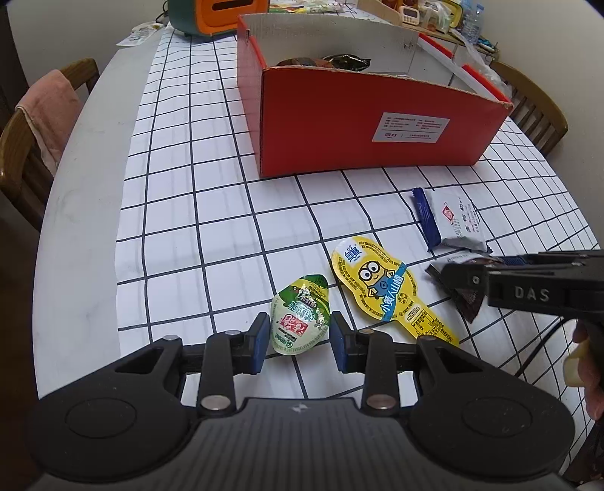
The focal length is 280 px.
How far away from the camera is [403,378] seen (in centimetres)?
17.5

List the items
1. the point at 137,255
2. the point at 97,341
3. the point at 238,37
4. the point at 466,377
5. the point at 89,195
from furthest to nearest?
1. the point at 238,37
2. the point at 89,195
3. the point at 137,255
4. the point at 97,341
5. the point at 466,377

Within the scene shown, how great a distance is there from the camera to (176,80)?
0.351 meters

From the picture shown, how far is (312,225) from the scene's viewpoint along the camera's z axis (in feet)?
0.771

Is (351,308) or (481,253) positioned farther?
(481,253)

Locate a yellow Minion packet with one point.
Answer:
(389,289)

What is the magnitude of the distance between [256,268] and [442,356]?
0.498ft

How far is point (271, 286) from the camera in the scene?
0.204 meters

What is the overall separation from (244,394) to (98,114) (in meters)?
0.419

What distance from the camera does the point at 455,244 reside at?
23.3 cm

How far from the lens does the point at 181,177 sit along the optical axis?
249 millimetres

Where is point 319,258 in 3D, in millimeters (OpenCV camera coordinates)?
(16, 6, 220)

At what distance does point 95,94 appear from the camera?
0.336 metres

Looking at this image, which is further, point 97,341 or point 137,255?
point 137,255

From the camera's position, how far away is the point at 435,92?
0.194m

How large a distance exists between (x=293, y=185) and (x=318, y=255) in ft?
0.246

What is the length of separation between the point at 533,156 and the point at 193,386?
2.003 ft

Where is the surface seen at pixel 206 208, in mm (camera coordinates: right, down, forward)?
(-80, -36, 233)

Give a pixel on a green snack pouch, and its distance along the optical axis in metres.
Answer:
[299,319], 0.150 metres
